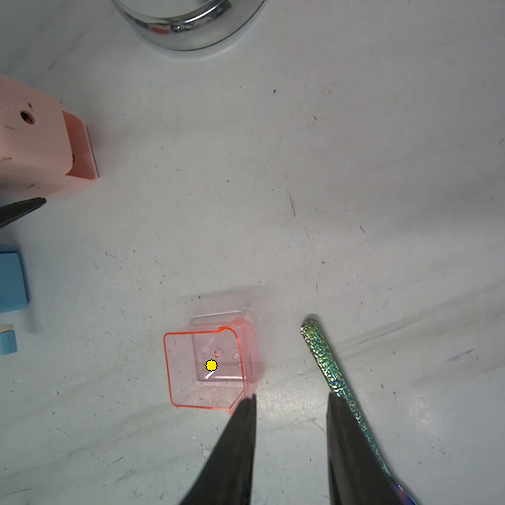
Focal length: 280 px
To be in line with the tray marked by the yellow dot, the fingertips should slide 6.5 cm left.
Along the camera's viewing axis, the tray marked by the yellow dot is 22.8 cm out.
